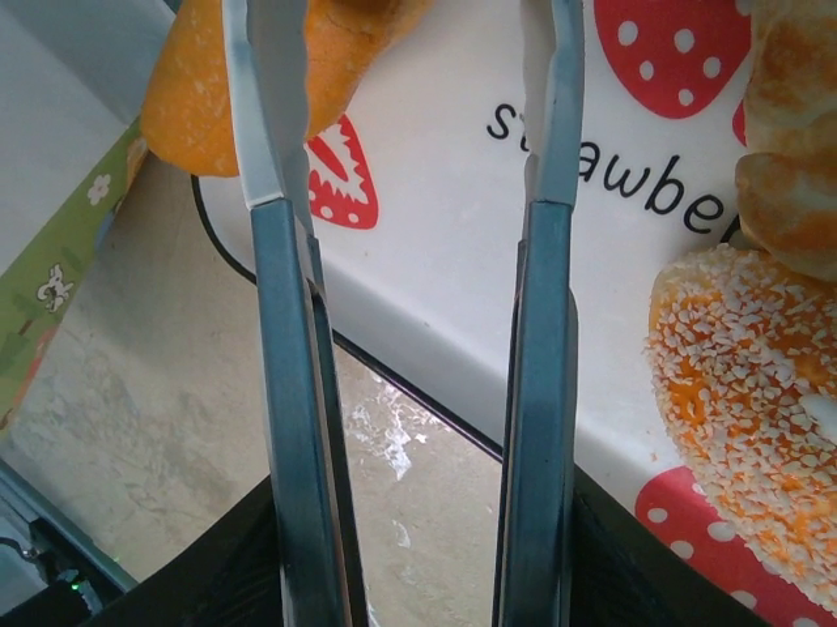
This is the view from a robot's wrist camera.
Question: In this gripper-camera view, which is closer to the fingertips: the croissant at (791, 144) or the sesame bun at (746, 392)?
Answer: The sesame bun

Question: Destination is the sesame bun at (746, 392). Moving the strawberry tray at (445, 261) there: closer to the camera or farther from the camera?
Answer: Closer

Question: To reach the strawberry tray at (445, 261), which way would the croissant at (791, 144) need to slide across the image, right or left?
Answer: Left

